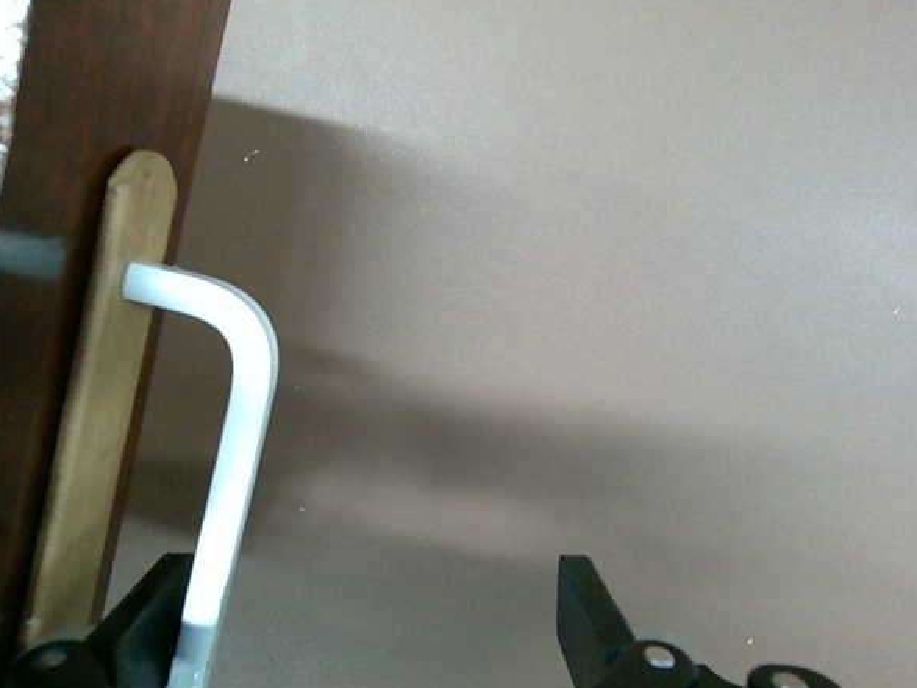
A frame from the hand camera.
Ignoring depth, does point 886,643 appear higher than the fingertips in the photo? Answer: no
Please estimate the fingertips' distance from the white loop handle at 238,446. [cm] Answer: 6.7
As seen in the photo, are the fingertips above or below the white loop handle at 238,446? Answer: below
